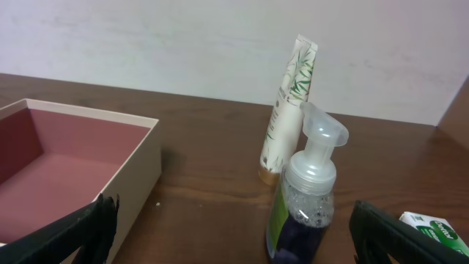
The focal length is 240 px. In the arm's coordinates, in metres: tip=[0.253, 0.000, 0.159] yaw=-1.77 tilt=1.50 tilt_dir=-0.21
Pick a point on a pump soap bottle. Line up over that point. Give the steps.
Pump soap bottle: pixel (302, 212)
Going straight down, the gripper lands: below the picture
Gap right in the picture ≈ 0.061 m
Gap up in the picture ≈ 0.070 m
Picture right, in the arm's axes = (cos(yaw), sin(yaw)) = (cos(-1.77), sin(-1.77)) = (-0.198, -0.980)
Picture up, in the arm's axes = (-sin(yaw), cos(yaw)) = (0.980, -0.198)
Move = gap right × picture right + gap up × picture up = 0.061 × (-0.198, -0.980) + 0.070 × (0.980, -0.198) = (0.057, -0.074) m
Goal = tip + move = (0.253, 0.000) + (0.057, -0.074) = (0.310, -0.074) m
Distance to move = √(0.057² + (-0.074)²) = 0.093 m
Lined up before moving (within 0.02 m)? 0.093 ≥ 0.02, so no
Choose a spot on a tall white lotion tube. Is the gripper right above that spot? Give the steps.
Tall white lotion tube: pixel (282, 135)
Going straight down, the gripper lands: below the picture
Gap right in the picture ≈ 0.071 m
Gap up in the picture ≈ 0.206 m
Picture right, in the arm's axes = (cos(yaw), sin(yaw)) = (cos(-1.77), sin(-1.77)) = (-0.198, -0.980)
Picture up, in the arm's axes = (-sin(yaw), cos(yaw)) = (0.980, -0.198)
Move = gap right × picture right + gap up × picture up = 0.071 × (-0.198, -0.980) + 0.206 × (0.980, -0.198) = (0.188, -0.110) m
Goal = tip + move = (0.253, 0.000) + (0.188, -0.110) = (0.441, -0.110) m
Distance to move = √(0.188² + (-0.110)²) = 0.218 m
Lined up (within 0.02 m)? 0.218 ≥ 0.02, so no
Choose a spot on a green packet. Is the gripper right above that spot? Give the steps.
Green packet: pixel (432, 226)
Going straight down, the gripper lands: below the picture
Gap right in the picture ≈ 0.252 m
Gap up in the picture ≈ 0.128 m
Picture right, in the arm's axes = (cos(yaw), sin(yaw)) = (cos(-1.77), sin(-1.77)) = (-0.198, -0.980)
Picture up, in the arm's axes = (-sin(yaw), cos(yaw)) = (0.980, -0.198)
Move = gap right × picture right + gap up × picture up = 0.252 × (-0.198, -0.980) + 0.128 × (0.980, -0.198) = (0.076, -0.272) m
Goal = tip + move = (0.253, 0.000) + (0.076, -0.272) = (0.329, -0.272) m
Distance to move = √(0.076² + (-0.272)²) = 0.282 m
Lined up (within 0.02 m)? 0.282 ≥ 0.02, so no
